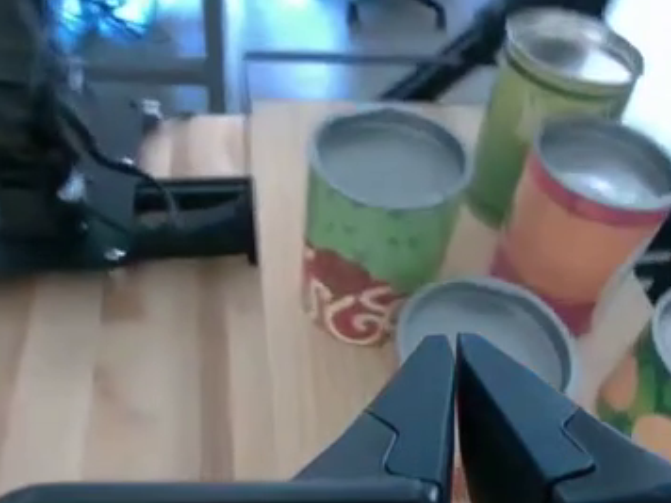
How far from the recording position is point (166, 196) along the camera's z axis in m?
0.49

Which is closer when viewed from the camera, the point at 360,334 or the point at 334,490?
the point at 334,490

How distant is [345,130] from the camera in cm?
23.9

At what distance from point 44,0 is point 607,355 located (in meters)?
0.39

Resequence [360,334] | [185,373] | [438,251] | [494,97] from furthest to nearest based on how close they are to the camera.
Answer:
[185,373]
[494,97]
[360,334]
[438,251]

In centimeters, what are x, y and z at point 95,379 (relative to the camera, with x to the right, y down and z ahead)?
(-15.3, 8.3, 40.9)

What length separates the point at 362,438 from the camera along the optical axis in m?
0.07

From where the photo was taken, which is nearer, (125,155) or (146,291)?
(146,291)

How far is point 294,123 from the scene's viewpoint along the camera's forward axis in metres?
0.38

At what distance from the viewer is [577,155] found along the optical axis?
0.788 feet

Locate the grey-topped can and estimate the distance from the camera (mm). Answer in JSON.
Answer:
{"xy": [475, 304], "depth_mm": 212}

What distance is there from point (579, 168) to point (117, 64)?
1953 mm

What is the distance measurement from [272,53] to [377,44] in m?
0.41

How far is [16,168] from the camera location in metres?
0.42

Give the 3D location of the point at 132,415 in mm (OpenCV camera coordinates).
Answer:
(-125, 103, 394)

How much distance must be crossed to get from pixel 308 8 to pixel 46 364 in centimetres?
225.4

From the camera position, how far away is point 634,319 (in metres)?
0.29

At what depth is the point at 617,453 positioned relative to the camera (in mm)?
61
